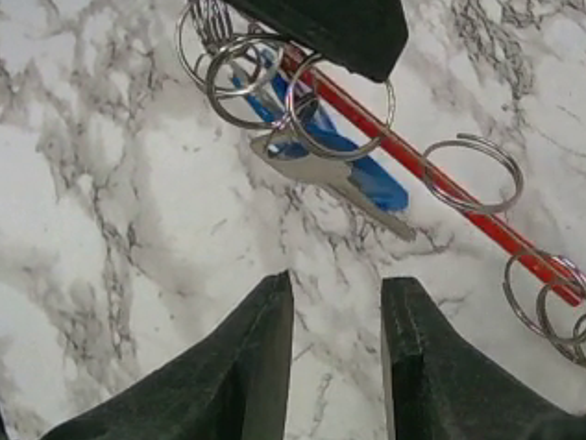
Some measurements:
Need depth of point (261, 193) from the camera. Looks like 35.7 centimetres.
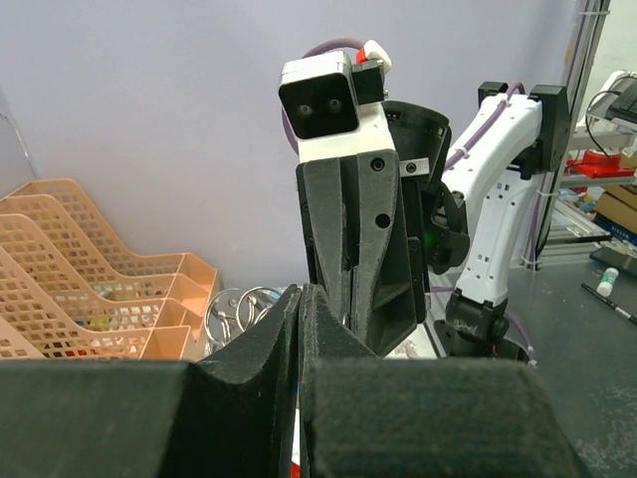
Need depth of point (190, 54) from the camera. Looks like 67.3 centimetres.
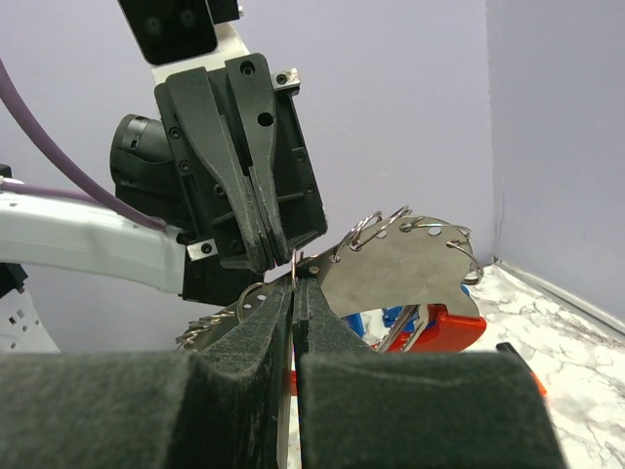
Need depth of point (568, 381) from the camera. Looks like 54.1 centimetres.
